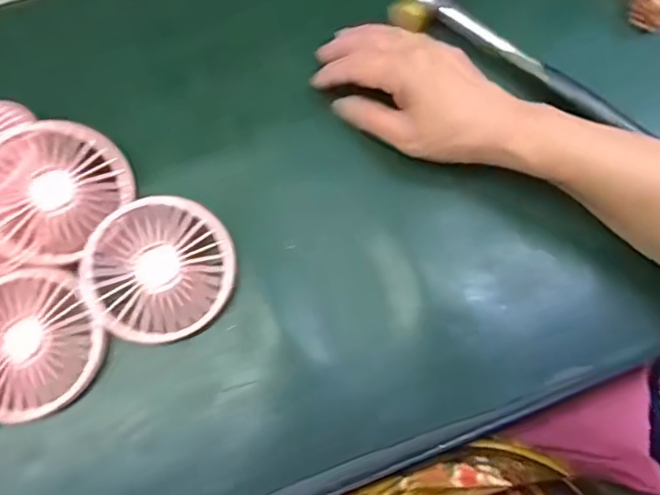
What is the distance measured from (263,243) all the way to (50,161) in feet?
0.47

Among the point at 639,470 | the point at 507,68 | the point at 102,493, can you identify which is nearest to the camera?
the point at 102,493

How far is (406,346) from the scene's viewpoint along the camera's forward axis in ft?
1.09

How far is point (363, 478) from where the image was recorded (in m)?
0.31

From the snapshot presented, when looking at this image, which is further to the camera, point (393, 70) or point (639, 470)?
point (639, 470)

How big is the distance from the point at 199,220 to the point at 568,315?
24.4 cm

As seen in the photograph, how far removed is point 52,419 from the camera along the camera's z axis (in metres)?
0.31

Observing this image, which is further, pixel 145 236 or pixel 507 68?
pixel 507 68

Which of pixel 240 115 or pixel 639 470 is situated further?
pixel 639 470

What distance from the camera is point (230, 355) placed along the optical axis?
0.32 meters

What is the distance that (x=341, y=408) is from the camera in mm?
317

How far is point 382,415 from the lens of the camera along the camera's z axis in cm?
31.9

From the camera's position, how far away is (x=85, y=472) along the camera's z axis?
0.30 m

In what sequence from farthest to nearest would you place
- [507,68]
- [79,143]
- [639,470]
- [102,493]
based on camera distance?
1. [639,470]
2. [507,68]
3. [79,143]
4. [102,493]

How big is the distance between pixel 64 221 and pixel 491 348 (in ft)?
0.93

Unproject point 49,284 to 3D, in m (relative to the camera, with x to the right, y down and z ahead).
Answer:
(-0.175, 0.023, 0.318)

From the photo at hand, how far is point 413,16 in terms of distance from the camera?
36.5 centimetres

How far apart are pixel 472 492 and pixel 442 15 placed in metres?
0.33

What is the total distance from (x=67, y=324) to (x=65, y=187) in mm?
85

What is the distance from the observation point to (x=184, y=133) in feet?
1.24

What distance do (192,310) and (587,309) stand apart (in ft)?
0.83

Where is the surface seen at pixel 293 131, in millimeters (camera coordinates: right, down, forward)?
(-27, -88, 385)

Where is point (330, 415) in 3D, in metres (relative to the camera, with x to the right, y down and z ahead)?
(0.000, 0.103, 0.313)
